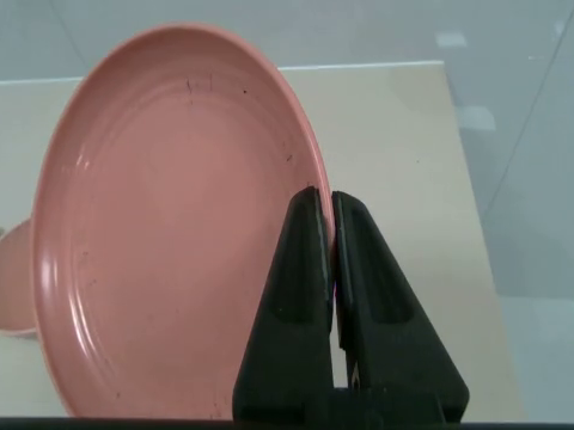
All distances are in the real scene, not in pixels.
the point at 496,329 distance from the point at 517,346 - 87.6 cm.
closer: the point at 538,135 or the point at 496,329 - The point at 496,329.
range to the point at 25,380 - 38.0 cm.
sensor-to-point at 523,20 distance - 53.4 cm.
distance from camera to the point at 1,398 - 37.1 cm.
